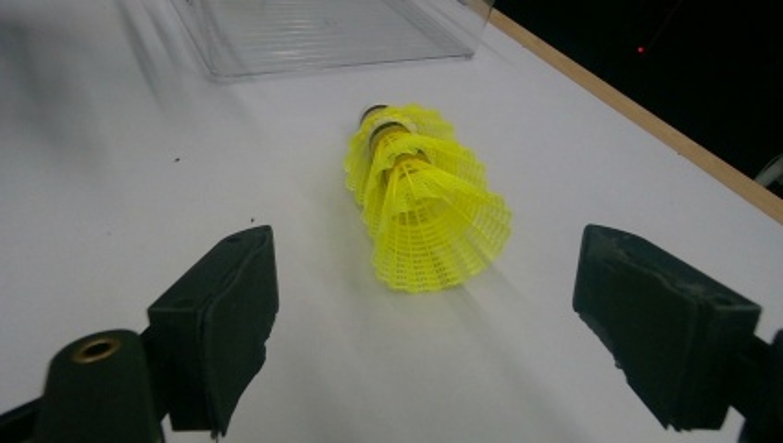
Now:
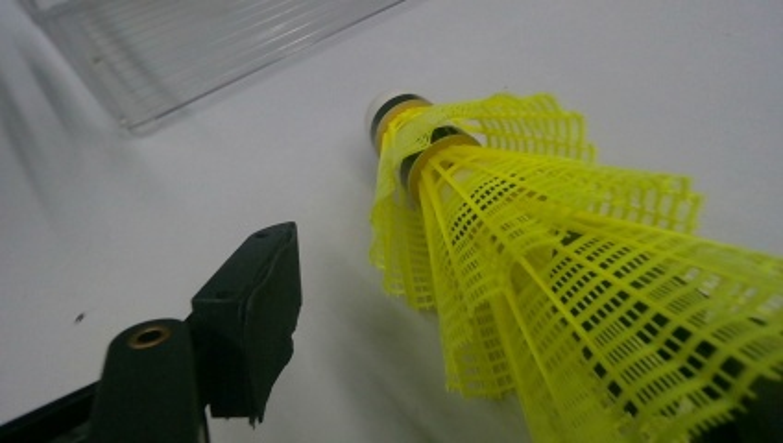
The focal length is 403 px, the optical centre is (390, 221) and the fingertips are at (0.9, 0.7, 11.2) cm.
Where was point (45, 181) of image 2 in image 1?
[160, 94]
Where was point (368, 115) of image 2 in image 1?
[362, 112]
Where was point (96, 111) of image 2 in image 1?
[192, 60]
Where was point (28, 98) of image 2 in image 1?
[149, 38]
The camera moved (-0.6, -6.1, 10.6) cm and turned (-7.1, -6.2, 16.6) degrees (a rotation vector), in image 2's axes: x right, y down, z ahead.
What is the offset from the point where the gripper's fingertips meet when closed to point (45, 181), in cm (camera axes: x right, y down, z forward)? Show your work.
Same point in image 1: (160, 94)
Lens distortion: small
With the camera's turn undone = (160, 94) rotated by (7.1, 6.2, -16.6) degrees = (175, 111)
Parallax in x = 175 - 45 = 130 px
Pixels from centre = 175 - 390 = -215 px
Depth = (focal length * move right - pixels from centre * move ahead) / parallax = (403 * (-0.6) - (-215) * 10.6) / 130 = (-241.8 - (-2279)) / 130 = 2037.2 / 130 = 15.7 cm
Right of the camera ≈ -13.6 cm
Down from the camera ≈ -1.6 cm
Offset = (right, down, depth) - fingertips = (-13.6, -1.6, 15.7) - (0.9, 0.7, 11.2) = (-14.5, -2.3, 4.5) cm
If I closed now, would that point be between the fingertips? no
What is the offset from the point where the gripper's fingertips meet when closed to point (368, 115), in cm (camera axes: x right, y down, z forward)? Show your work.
Same point in image 1: (362, 112)
Lens distortion: small
With the camera's turn undone = (362, 112) rotated by (7.1, 6.2, -16.6) degrees = (366, 65)
Parallax in y = 65 - 115 = -50 px
Pixels from centre = 65 - 221 = -156 px
Depth = (focal length * move down - pixels from centre * move ahead) / parallax = (403 * (-6.1) - (-156) * 10.6) / (-50) = (-2458.3 - (-1653.6)) / (-50) = -804.7 / (-50) = 16.1 cm
Right of the camera = (x - centre x) * depth / focal length = (368 - 390) * 16.1 / 403 = -0.9 cm
Down from the camera = (y - centre y) * depth / focal length = (115 - 221) * 16.1 / 403 = -4.2 cm
Offset = (right, down, depth) - fingertips = (-0.9, -4.2, 16.1) - (0.9, 0.7, 11.2) = (-1.8, -4.9, 4.9) cm
If I closed now, would that point be between the fingertips? no
